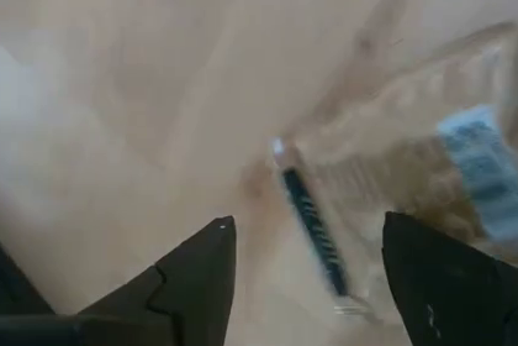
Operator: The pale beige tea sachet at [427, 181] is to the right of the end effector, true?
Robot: Yes
